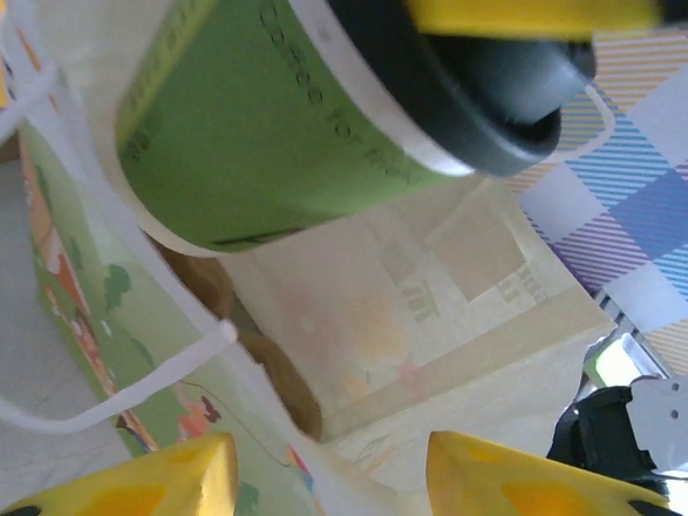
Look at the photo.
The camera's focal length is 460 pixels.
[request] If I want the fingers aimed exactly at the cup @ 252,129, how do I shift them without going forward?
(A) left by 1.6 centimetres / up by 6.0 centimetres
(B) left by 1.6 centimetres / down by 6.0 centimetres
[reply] A
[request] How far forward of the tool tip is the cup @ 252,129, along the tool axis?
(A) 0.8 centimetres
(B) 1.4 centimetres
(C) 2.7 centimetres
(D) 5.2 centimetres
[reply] C
